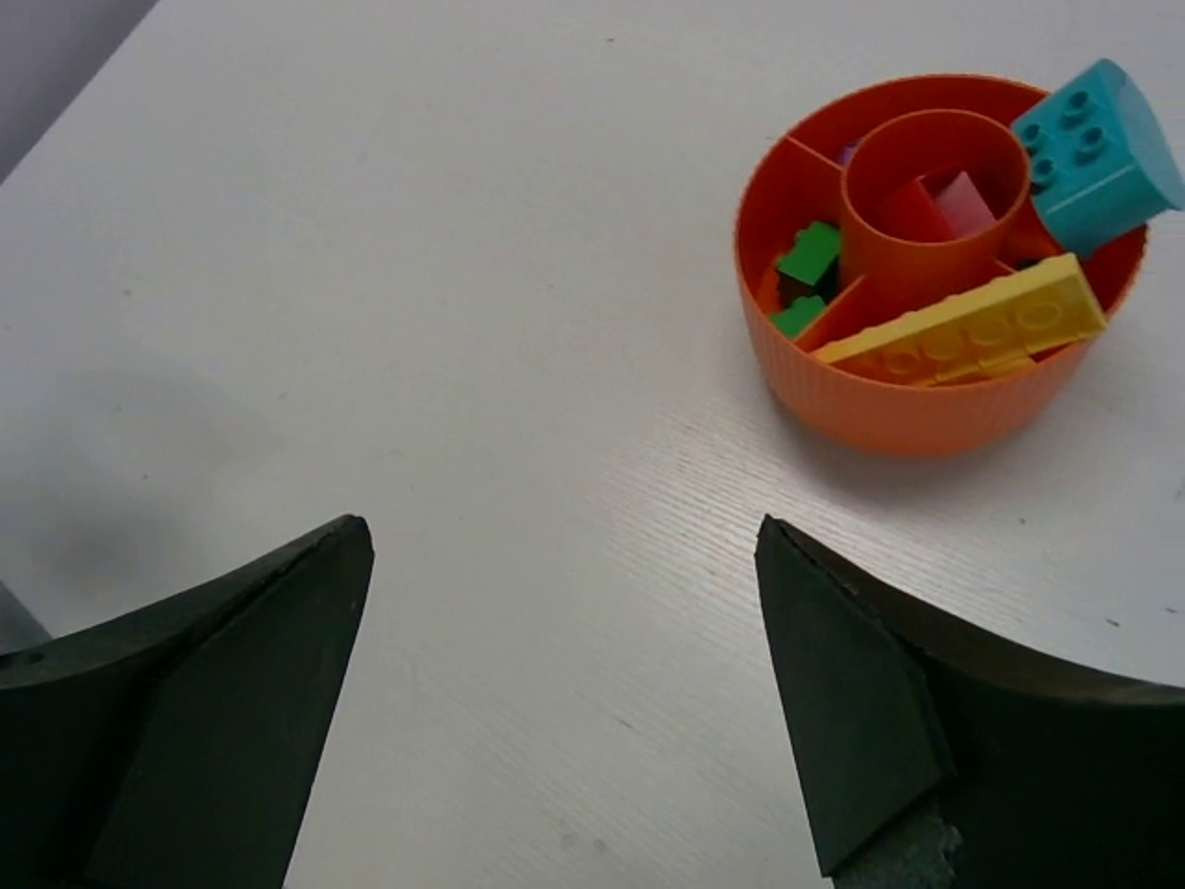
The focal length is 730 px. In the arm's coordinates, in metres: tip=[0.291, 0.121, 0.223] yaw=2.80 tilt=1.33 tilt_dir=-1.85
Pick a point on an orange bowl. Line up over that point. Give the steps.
Orange bowl: pixel (908, 421)
Spot straight below the gripper: (704, 677)
Offset right in the picture: about 0.096 m
Offset up in the picture: about 0.087 m
Picture right, in the arm's axes = (cos(yaw), sin(yaw)) = (cos(2.80), sin(2.80)) = (-0.942, 0.335)
Picture up, in the arm's axes = (-sin(yaw), cos(yaw)) = (-0.335, -0.942)
Move = offset right * picture right + offset up * picture up = 0.096 * (-0.942, 0.335) + 0.087 * (-0.335, -0.942) = (-0.120, -0.050) m
Goal = tip + move = (0.291, 0.121) + (-0.120, -0.050) = (0.171, 0.071) m
Distance to move = sqrt((-0.120)^2 + (-0.050)^2) = 0.130 m
Lined up before moving (within 0.02 m)? 0.130 >= 0.02, so no
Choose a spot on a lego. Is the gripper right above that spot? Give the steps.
Lego: pixel (1104, 167)
Spot straight below the gripper: (704, 677)
Offset right in the picture: about 0.158 m
Offset up in the picture: about 0.138 m
Picture right, in the arm's axes = (cos(yaw), sin(yaw)) = (cos(2.80), sin(2.80)) = (-0.942, 0.335)
Picture up, in the arm's axes = (-sin(yaw), cos(yaw)) = (-0.335, -0.942)
Move = offset right * picture right + offset up * picture up = 0.158 * (-0.942, 0.335) + 0.138 * (-0.335, -0.942) = (-0.195, -0.077) m
Goal = tip + move = (0.291, 0.121) + (-0.195, -0.077) = (0.096, 0.044) m
Distance to move = sqrt((-0.195)^2 + (-0.077)^2) = 0.210 m
Lined up (within 0.02 m)? 0.210 >= 0.02, so no
